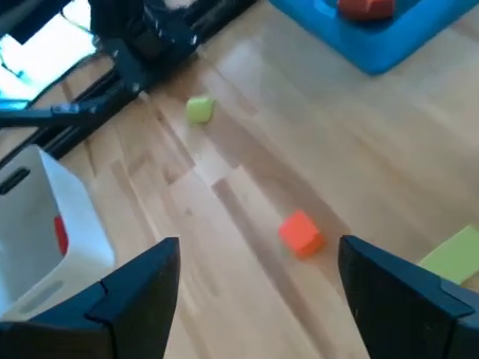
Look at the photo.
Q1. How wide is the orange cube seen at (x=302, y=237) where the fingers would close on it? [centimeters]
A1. roughly 3.0 cm

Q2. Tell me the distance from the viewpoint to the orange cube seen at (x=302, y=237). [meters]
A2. roughly 0.306 m

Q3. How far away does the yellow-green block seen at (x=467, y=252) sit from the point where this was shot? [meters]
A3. roughly 0.264 m

